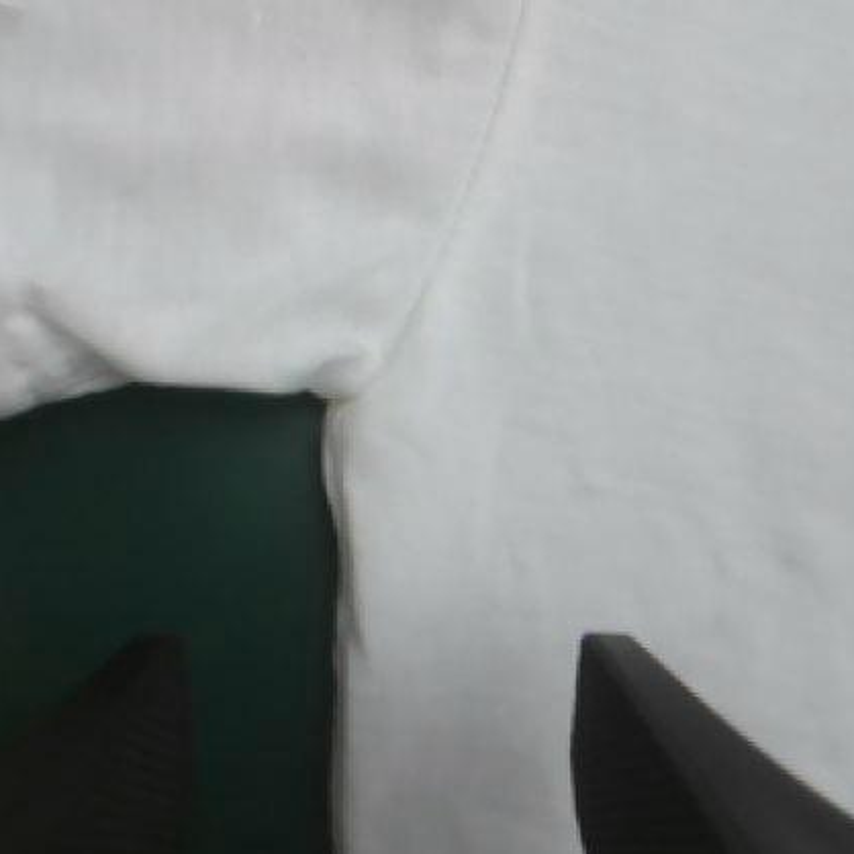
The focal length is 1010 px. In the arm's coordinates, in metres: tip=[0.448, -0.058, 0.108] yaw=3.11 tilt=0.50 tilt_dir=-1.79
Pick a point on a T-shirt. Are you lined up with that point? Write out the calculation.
T-shirt: pixel (654, 295)
Going straight down, the gripper lands at: (379, 690)
Gap right in the image ≈ 0.042 m
Gap up in the image ≈ 0.055 m
Image right, in the arm's axes = (cos(yaw), sin(yaw)) = (cos(3.11), sin(3.11)) = (-1.000, 0.032)
Image up, in the arm's axes = (-sin(yaw), cos(yaw)) = (-0.032, -1.000)
Move = gap right * image right + gap up * image up = 0.042 * (-1.000, 0.032) + 0.055 * (-0.032, -1.000) = (-0.044, -0.054) m
New position = tip + move = (0.448, -0.058) + (-0.044, -0.054) = (0.404, -0.112) m
Length of the move = sqrt((-0.044)^2 + (-0.054)^2) = 0.070 m
Lined up (within 0.02 m)? 0.070 >= 0.02, so no
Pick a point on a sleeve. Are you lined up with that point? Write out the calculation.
Sleeve: pixel (72, 195)
Going straight down, the gripper lands at: (379, 690)
Gap right in the image ≈ -0.040 m
Gap up in the image ≈ 0.066 m
Image right, in the arm's axes = (cos(yaw), sin(yaw)) = (cos(3.11), sin(3.11)) = (-1.000, 0.032)
Image up, in the arm's axes = (-sin(yaw), cos(yaw)) = (-0.032, -1.000)
Move = gap right * image right + gap up * image up = -0.040 * (-1.000, 0.032) + 0.066 * (-0.032, -1.000) = (0.038, -0.067) m
New position = tip + move = (0.448, -0.058) + (0.038, -0.067) = (0.486, -0.125) m
Length of the move = sqrt(0.038^2 + (-0.067)^2) = 0.077 m
Lined up (within 0.02 m)? 0.077 >= 0.02, so no
